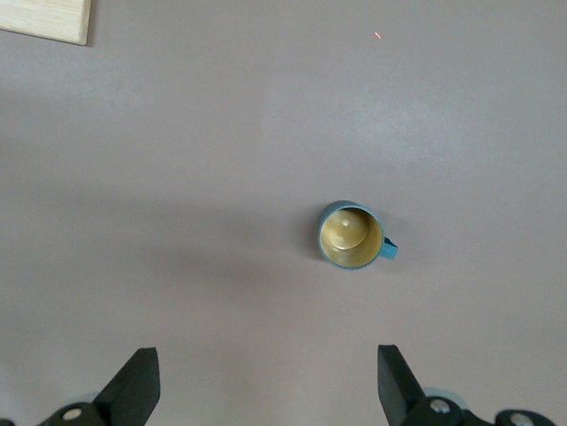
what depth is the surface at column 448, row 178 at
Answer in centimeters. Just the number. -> 52.9
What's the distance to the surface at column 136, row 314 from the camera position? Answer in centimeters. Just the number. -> 59.8
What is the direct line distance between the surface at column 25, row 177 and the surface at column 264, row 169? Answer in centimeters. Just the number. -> 37.2
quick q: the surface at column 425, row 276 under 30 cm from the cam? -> Nope
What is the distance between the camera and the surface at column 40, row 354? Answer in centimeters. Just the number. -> 62.3
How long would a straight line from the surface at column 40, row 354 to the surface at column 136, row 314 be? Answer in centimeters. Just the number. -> 18.5
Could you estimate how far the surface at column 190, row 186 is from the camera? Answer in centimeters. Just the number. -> 56.2
